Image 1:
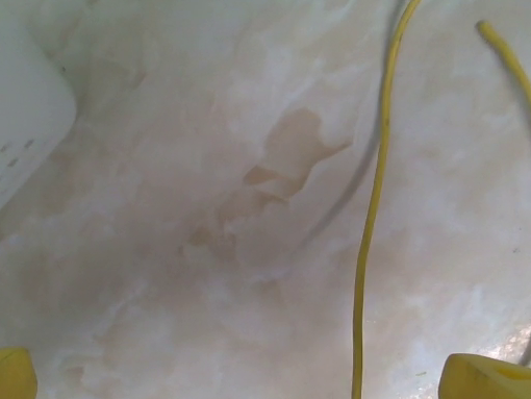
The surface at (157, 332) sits 18 cm from the camera.
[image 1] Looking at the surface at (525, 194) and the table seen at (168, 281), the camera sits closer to the surface at (525, 194).
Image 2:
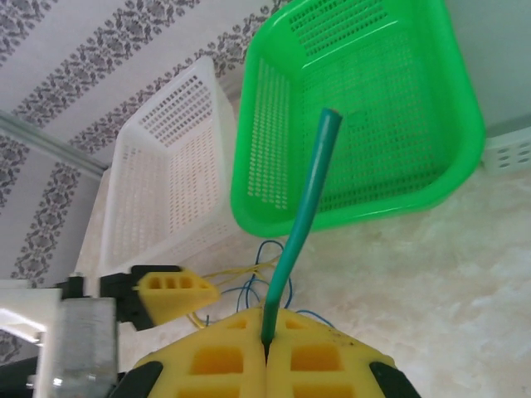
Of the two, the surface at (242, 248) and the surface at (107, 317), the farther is the surface at (242, 248).
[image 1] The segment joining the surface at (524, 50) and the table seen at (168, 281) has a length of 17 cm.
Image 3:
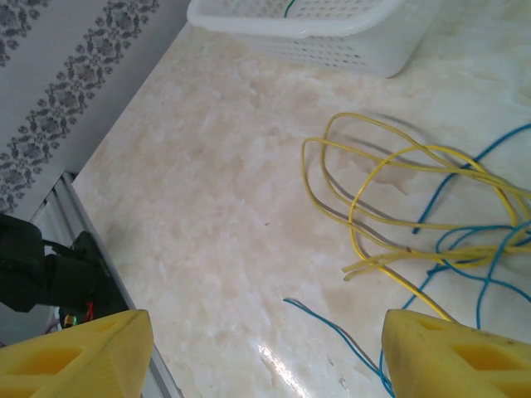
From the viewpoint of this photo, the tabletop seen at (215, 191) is 38 cm away.
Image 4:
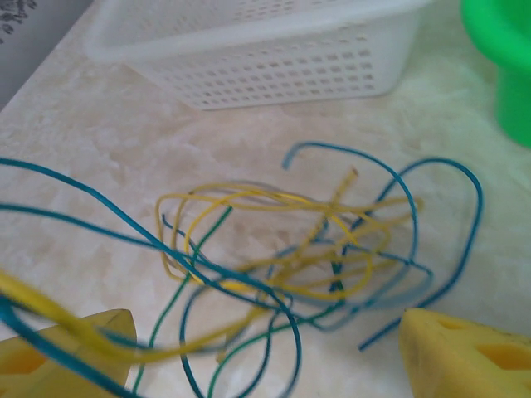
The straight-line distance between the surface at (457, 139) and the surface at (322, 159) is 9 cm.
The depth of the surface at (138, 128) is 35 cm.
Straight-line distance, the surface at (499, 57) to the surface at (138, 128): 32 cm.
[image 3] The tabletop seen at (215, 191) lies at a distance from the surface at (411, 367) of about 32 cm.
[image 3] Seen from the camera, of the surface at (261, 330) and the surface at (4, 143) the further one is the surface at (4, 143).
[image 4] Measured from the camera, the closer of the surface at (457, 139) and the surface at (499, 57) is the surface at (499, 57).
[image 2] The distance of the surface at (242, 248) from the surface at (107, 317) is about 33 cm.
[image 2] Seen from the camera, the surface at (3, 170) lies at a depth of 76 cm.
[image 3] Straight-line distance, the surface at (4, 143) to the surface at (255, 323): 57 cm.
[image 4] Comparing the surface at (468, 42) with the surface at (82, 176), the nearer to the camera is the surface at (468, 42).
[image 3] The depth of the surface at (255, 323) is 29 cm.
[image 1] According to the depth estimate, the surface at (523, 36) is 16 cm from the camera.
